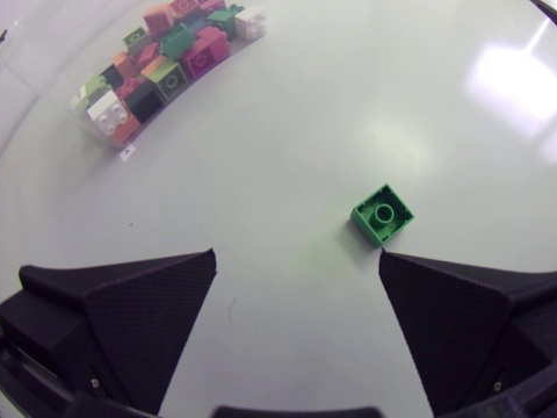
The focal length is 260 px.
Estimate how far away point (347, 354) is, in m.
0.155
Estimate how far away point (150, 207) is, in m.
0.206
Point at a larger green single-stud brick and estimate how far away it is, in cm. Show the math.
Pixel: (381, 215)
Opposite edges: (367, 198), (395, 234)
Apparent size = √((395 − 367)² + (234 − 198)²) = 46 px
True size ≈ 3.3 cm
Distance = focal length × true size ÷ apparent size = 260 × 3.3 ÷ 46 = 18.7 cm
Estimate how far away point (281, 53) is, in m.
0.265
